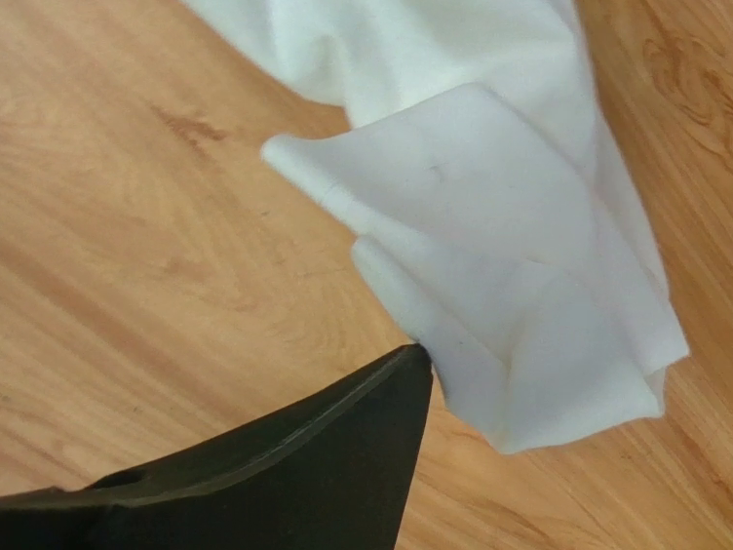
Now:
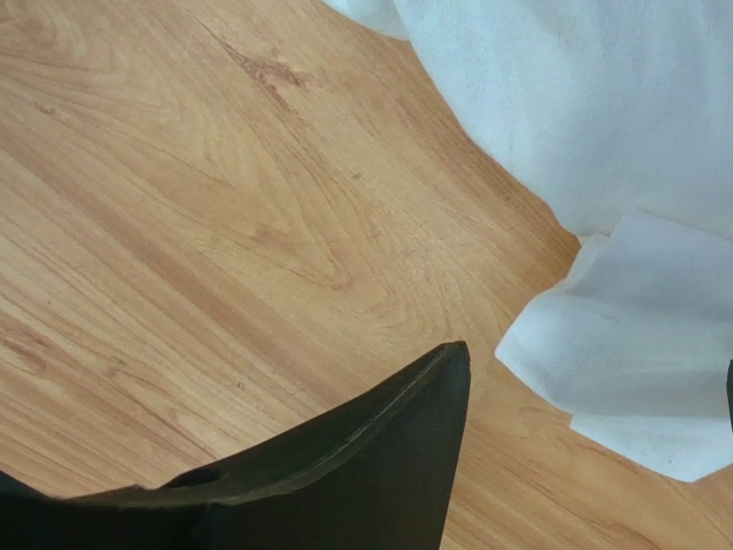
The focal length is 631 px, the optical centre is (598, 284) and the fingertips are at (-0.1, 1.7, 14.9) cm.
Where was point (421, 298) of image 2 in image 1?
[318, 314]
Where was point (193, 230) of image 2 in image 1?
[103, 265]
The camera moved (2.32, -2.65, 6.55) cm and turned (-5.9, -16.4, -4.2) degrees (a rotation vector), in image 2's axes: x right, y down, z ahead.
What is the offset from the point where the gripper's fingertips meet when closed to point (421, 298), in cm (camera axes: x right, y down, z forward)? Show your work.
Match in image 1: (318, 314)
Lens distortion: small
Corrected for the turn = (318, 314) rotated by (5.9, 16.4, 4.2) degrees = (515, 236)
Shift in x = 515 - 421 = 94 px
Pixels from centre = 515 - 598 = -83 px
Depth = (focal length * move right - pixels from centre * move ahead) / shift = (631 * 2.32 - (-83) * 6.55) / 94 = (1463.92 - (-543.65)) / 94 = 2007.57 / 94 = 21.4 cm
Right of the camera = (x - centre x) * depth / focal length = (421 - 598) * 21.4 / 631 = -6.0 cm
Down from the camera = (y - centre y) * depth / focal length = (298 - 284) * 21.4 / 631 = 0.5 cm
From the fingertips = (right, down, depth) - fingertips = (-6.0, 0.5, 21.4) - (-0.1, 1.7, 14.9) = (-5.9, -1.2, 6.5) cm
Between the fingers? no
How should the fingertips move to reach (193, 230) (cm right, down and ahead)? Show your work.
Match in image 1: (103, 265)
Lens distortion: small
Corrected for the turn = (103, 265) rotated by (5.9, 16.4, 4.2) degrees = (348, 182)
Shift in x = 348 - 193 = 155 px
Pixels from centre = 348 - 598 = -250 px
Depth = (focal length * move right - pixels from centre * move ahead) / shift = (631 * 2.32 - (-250) * 6.55) / 155 = (1463.92 - (-1637.5)) / 155 = 3101.42 / 155 = 20.0 cm
Right of the camera ≈ -13.0 cm
Down from the camera ≈ -1.7 cm
From the fingertips = (right, down, depth) - fingertips = (-13.0, -1.7, 20.0) - (-0.1, 1.7, 14.9) = (-12.9, -3.4, 5.1) cm
Between the fingers? no
